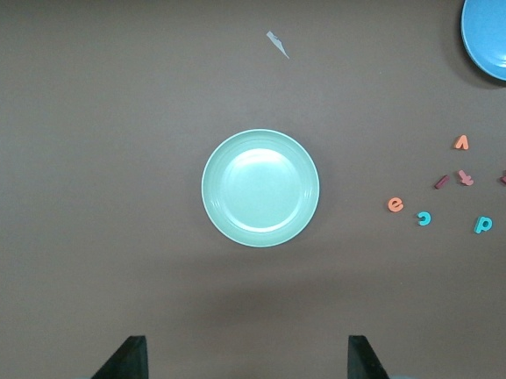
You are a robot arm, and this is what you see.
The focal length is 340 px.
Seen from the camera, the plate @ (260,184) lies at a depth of 59 centimeters.
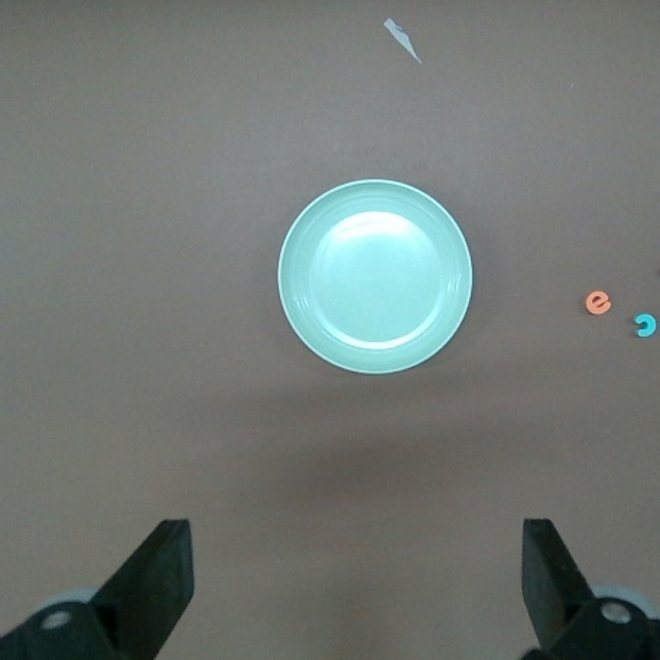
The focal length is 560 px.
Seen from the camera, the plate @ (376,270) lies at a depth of 59 centimeters.
